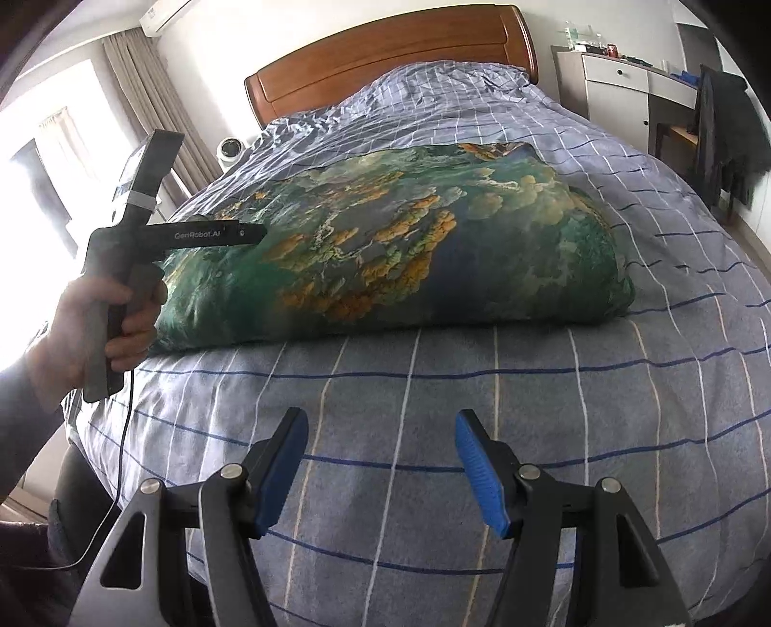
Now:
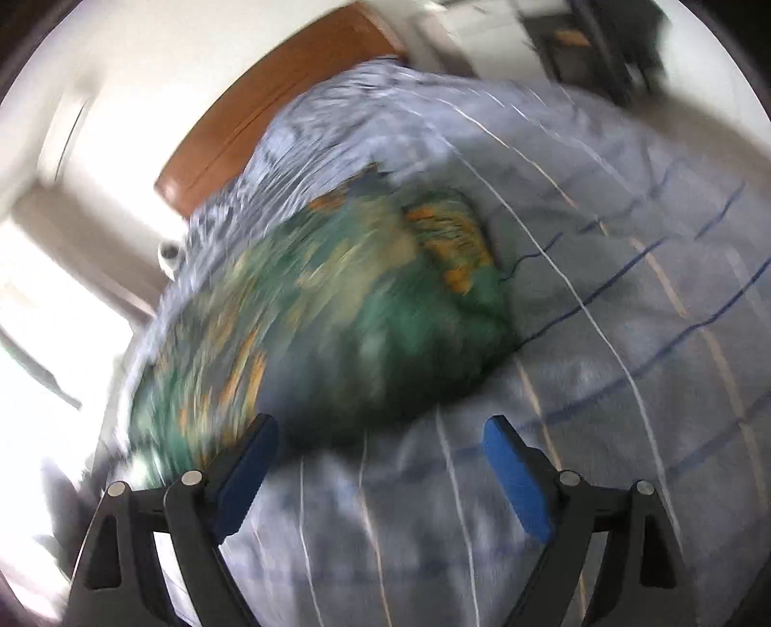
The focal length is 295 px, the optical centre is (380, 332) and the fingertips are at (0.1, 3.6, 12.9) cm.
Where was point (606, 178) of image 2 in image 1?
[695, 245]
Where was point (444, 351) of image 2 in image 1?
[605, 288]
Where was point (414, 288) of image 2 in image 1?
[597, 230]
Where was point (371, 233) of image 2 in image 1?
[555, 182]
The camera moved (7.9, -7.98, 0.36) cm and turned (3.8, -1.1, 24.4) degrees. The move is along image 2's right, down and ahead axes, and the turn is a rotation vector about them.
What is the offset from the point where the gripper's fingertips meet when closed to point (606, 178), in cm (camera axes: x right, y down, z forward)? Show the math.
In image 1: (695, 245)
Lens distortion: too large to triangulate
Depth by eye: about 15.0 cm
Right of the camera: about 17.1 cm
Down from the camera: about -11.6 cm
From the fingertips = (right, down, depth) - fingertips = (17.1, -11.6, 15.0) - (0.1, 3.6, 12.9) = (17.0, -15.2, 2.1) cm
Between the fingers? no
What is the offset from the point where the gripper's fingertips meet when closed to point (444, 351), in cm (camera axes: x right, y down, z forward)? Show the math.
In image 1: (605, 288)
Lens distortion: too large to triangulate
Depth by eye: about 12.4 cm
Right of the camera = (x - centre x) * depth / focal length = (444 - 380) * 12.4 / 295 = 2.7 cm
Down from the camera = (y - centre y) * depth / focal length = (351 - 332) * 12.4 / 295 = 0.8 cm
From the fingertips = (right, down, depth) - fingertips = (2.7, 0.8, 12.4) - (0.1, 3.6, 12.9) = (2.6, -2.8, -0.5) cm
Between the fingers? no
